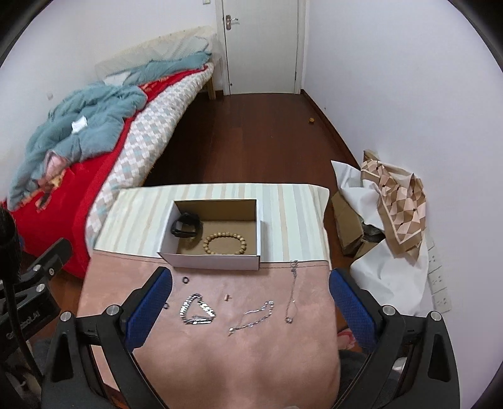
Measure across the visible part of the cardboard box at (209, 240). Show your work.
Physical size: about 13.6 cm
Opposite edges: (209, 268), (210, 199)
Size in pixels = sqrt((210 - 209)^2 + (268 - 199)^2) = 69 px
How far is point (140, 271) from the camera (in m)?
0.362
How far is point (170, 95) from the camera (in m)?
0.932
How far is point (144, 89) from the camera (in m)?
1.128
